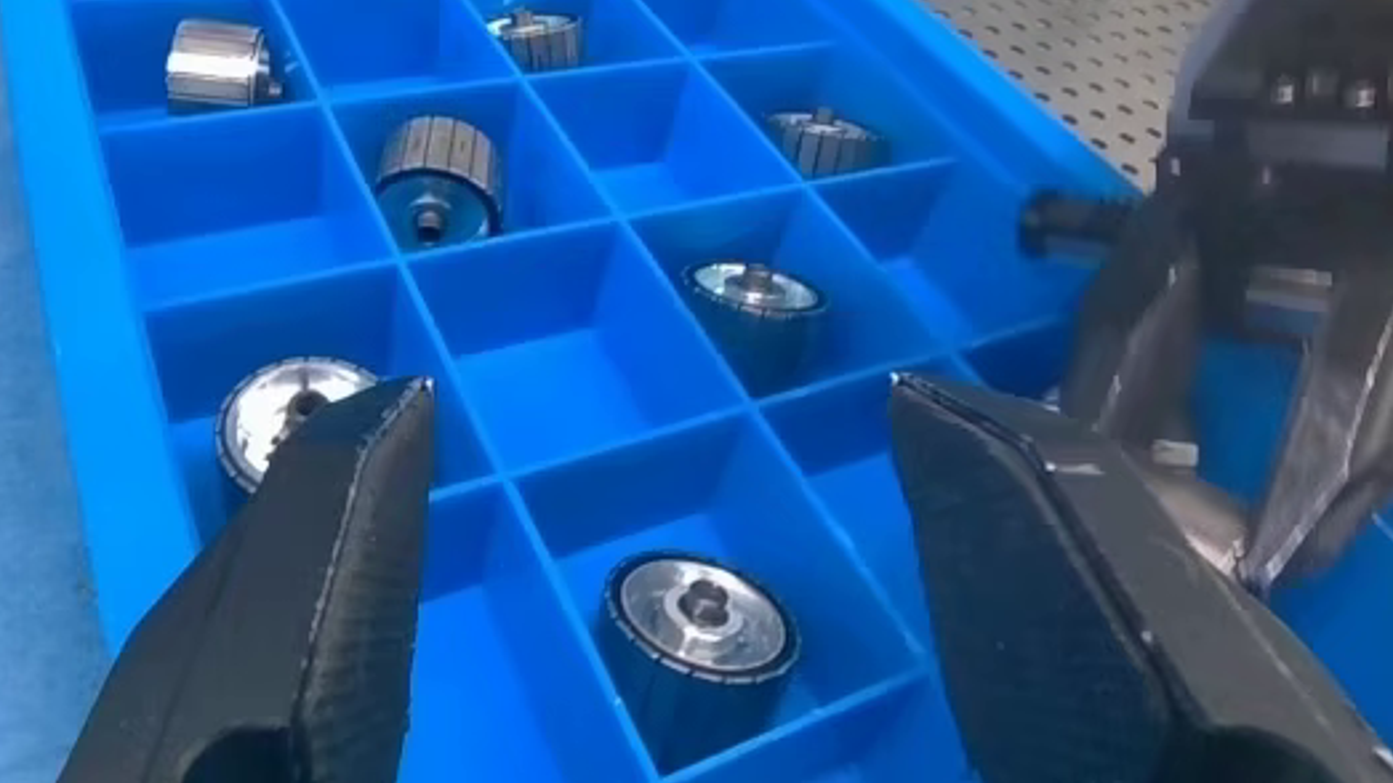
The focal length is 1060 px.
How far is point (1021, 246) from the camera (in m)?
0.25
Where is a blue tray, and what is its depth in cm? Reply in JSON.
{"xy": [211, 246], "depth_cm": 25.6}
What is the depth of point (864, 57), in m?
0.29
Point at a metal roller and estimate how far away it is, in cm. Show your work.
Pixel: (443, 171)
Endpoints: (376, 182), (502, 182)
Size in the image = 502 - 376 = 126 px
Actual size ~ 2.9 cm
Distance = focal length * actual size / size in the image = 1060 * 2.9 / 126 = 24.4 cm
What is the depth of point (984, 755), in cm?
8.2
